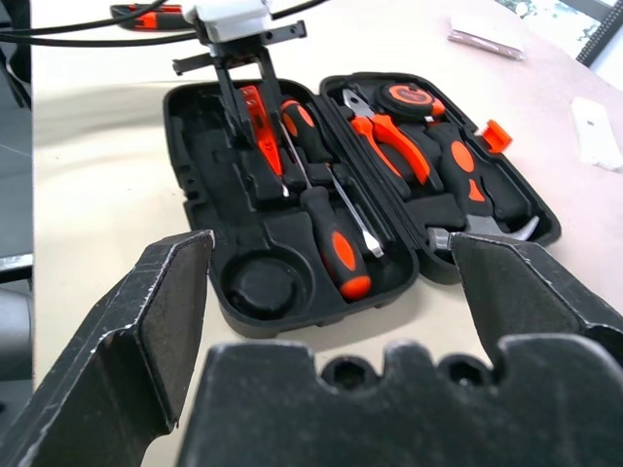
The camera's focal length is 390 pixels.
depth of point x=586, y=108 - 54cm
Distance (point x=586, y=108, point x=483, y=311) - 61cm
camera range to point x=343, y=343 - 25cm
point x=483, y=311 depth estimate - 9cm
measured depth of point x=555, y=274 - 7cm
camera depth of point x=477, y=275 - 9cm
